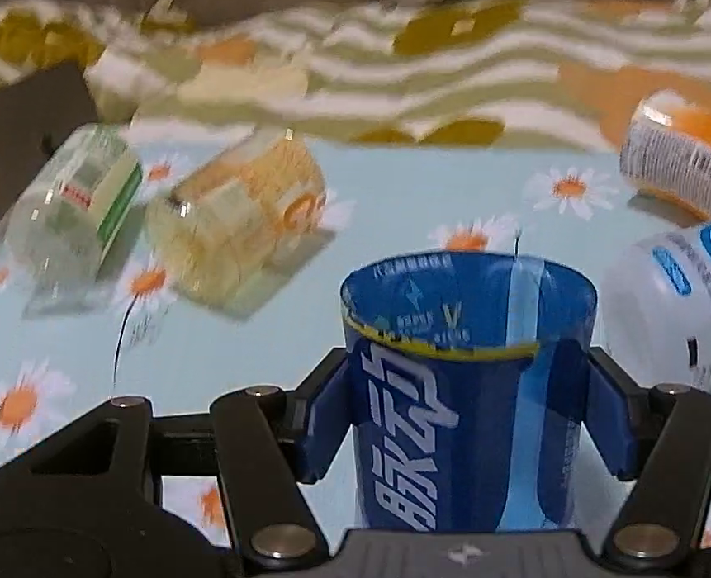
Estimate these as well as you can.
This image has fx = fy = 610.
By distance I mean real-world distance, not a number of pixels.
The straight-line distance between the spot at (286, 78) and the spot at (686, 529) is 1043 millimetres.
As far as I can tell, the spot at (339, 46) is 1105 millimetres from the camera.
The depth of the spot at (571, 215) is 309 millimetres.
The z-distance from the camera to the spot at (366, 410) is 126 millimetres.
Looking through the camera, the spot at (286, 78) is about 1013 millimetres away.
Between the spot at (194, 16) and the spot at (168, 253), the one closer to the camera is the spot at (168, 253).
The distance from the camera to the spot at (686, 529) is 56 millimetres.
